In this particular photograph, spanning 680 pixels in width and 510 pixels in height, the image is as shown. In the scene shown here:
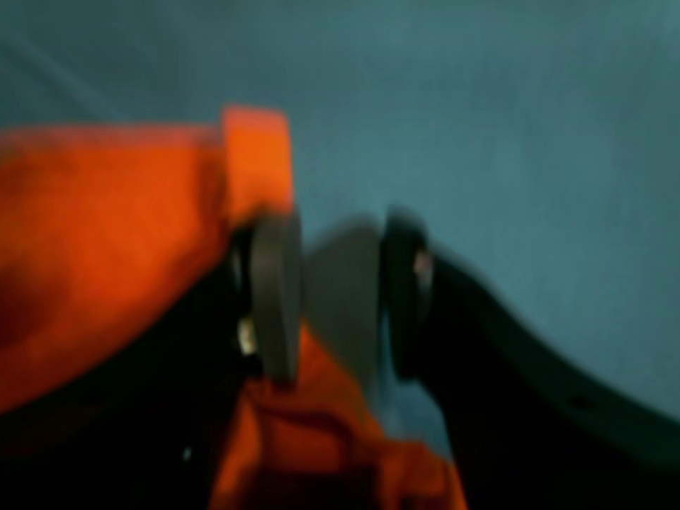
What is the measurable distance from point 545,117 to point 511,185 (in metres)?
0.022

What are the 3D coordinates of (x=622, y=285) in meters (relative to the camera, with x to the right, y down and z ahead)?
(0.082, 0.009, 0.112)

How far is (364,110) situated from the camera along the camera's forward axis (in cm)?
11.8

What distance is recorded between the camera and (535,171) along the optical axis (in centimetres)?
11.4

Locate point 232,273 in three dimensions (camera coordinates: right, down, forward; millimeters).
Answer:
(-23, 4, 85)

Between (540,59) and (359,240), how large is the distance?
0.251ft

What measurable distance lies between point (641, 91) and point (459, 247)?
7.0cm

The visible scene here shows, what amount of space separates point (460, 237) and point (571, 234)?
32 mm

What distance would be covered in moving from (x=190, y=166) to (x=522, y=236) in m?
0.097

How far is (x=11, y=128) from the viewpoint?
124 millimetres

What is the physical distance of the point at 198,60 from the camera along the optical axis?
0.121m

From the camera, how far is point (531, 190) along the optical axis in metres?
0.114

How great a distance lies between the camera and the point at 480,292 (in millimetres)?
77

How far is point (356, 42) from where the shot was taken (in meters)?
0.118

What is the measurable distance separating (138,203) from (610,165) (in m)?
0.136

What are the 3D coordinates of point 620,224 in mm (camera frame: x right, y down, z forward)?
(82, -9, 113)

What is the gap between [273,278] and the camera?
83 millimetres

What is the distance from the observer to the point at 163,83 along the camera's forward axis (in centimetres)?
12.1
